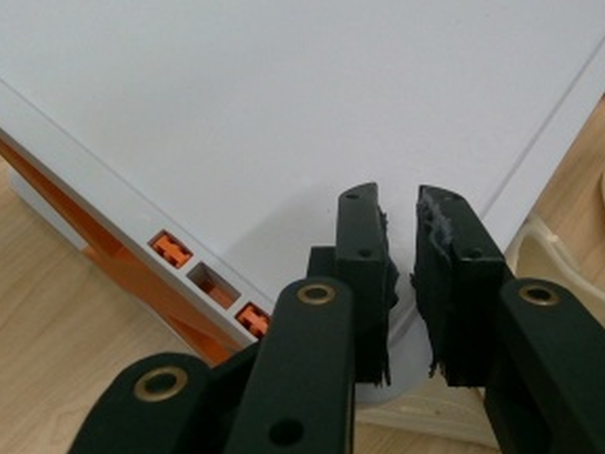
When you look at this picture and think about how far things are from the camera, which would you say is nearer, pixel x=47, y=415 or pixel x=236, y=259?

Pixel x=236, y=259

distance camera pixel x=322, y=219

3.9 in

Let me know the depth of pixel x=154, y=207.

4.0 in

Any idea how far pixel x=72, y=398 is from pixel x=47, y=415?

0.5 in

How far does the camera sit from pixel x=173, y=116?

4.3 in

is pixel x=314, y=324 more distant from the lens than pixel x=72, y=398

Nope

Any idea how far pixel x=236, y=259 is from pixel x=314, y=324?

1.3 in

